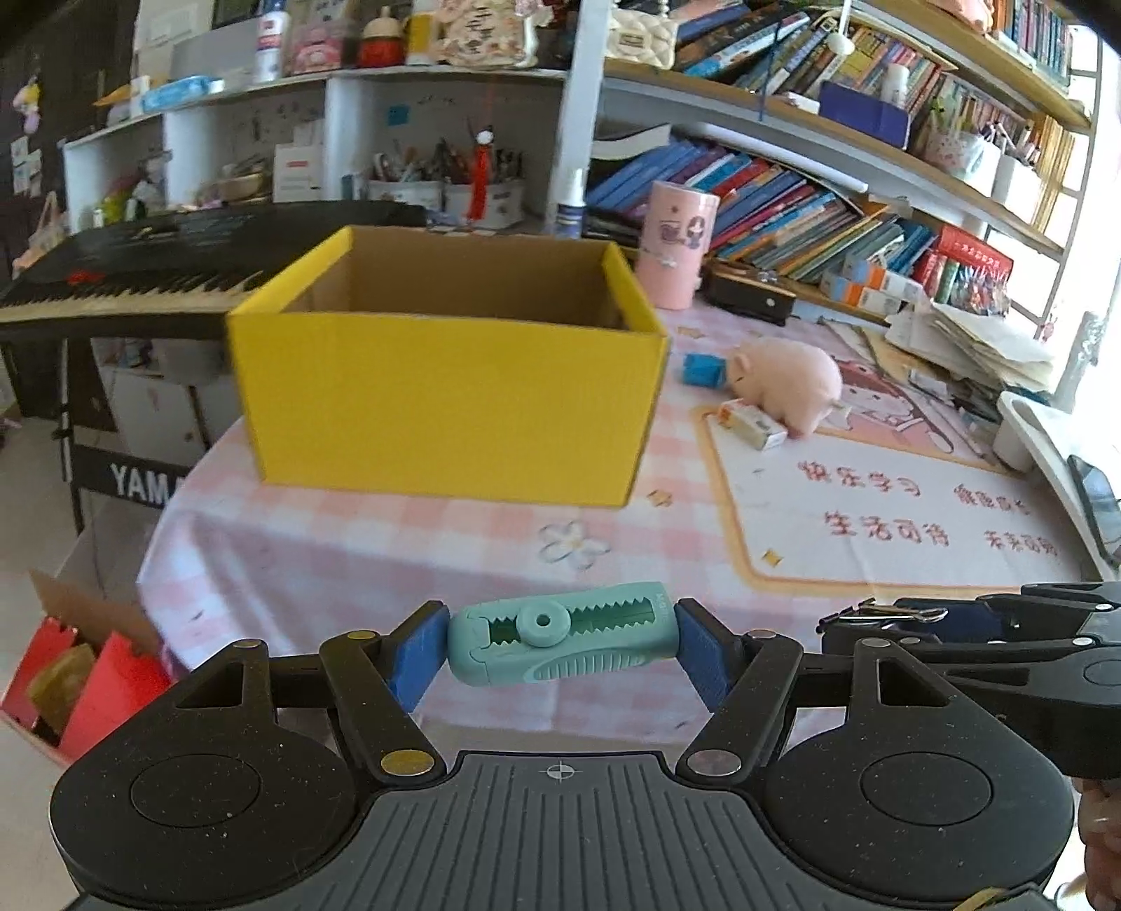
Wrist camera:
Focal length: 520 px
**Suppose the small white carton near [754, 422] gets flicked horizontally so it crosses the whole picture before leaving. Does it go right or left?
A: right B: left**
B: left

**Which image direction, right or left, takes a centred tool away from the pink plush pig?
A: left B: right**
A: left

